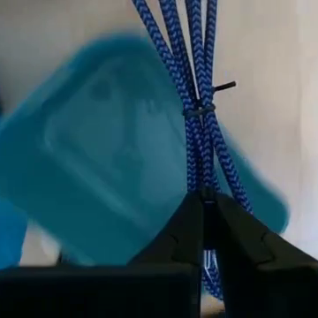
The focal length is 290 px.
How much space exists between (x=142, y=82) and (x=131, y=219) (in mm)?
135

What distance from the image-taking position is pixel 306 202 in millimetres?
314

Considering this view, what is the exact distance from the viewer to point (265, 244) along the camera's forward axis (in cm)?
6.6

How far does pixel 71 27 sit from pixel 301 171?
0.259 meters

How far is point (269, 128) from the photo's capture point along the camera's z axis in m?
0.276

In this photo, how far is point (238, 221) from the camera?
3.12 inches

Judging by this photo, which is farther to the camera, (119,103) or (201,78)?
(119,103)

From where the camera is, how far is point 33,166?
0.261 m

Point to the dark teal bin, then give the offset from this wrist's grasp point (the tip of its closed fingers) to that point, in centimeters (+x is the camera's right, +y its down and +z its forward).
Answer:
[103,151], offset (-6.9, -2.5, 15.7)

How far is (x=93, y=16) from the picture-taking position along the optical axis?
228mm

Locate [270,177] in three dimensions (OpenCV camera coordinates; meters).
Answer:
(0.119, 0.020, 0.298)

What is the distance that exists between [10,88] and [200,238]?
23.2 centimetres

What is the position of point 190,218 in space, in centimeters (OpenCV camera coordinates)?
(0.9, 1.7, 8.1)

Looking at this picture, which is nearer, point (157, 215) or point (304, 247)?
point (157, 215)

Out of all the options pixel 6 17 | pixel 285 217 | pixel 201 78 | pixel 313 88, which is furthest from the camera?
pixel 285 217

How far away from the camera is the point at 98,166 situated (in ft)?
0.887

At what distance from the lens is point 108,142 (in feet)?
0.862

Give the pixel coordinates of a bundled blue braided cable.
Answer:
(196,97)

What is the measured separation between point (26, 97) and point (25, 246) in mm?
155
